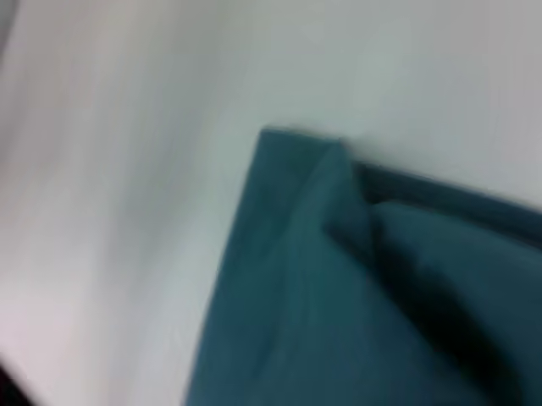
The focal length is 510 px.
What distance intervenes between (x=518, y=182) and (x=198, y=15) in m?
0.32

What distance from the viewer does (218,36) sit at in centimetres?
43.8

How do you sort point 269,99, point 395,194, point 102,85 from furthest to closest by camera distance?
1. point 102,85
2. point 269,99
3. point 395,194

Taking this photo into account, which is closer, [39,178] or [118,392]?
[118,392]

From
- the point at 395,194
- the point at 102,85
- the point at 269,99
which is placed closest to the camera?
the point at 395,194

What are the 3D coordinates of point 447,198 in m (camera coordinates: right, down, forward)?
(0.094, -0.004, 0.281)

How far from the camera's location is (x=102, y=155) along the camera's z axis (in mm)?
517

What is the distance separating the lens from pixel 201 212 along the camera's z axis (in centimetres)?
40.1

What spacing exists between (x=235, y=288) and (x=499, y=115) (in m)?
0.20

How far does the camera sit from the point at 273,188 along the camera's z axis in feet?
1.16

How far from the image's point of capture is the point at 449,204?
280mm

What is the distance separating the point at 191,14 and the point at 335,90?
7.66 inches

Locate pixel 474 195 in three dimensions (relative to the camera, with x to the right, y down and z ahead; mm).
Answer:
(104, -5, 271)

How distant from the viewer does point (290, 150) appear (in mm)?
352

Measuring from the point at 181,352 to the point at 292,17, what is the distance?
0.26m

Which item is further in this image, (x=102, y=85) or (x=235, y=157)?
(x=102, y=85)

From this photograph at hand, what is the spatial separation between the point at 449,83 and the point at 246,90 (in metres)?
0.16

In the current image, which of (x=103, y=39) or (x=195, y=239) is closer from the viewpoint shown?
(x=195, y=239)

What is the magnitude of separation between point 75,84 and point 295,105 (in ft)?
1.12

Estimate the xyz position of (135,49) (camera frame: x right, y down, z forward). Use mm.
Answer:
(-142, -158, 521)

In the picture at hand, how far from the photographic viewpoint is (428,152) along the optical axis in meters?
0.29

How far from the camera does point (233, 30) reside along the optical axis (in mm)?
427

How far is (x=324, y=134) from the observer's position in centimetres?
34.5
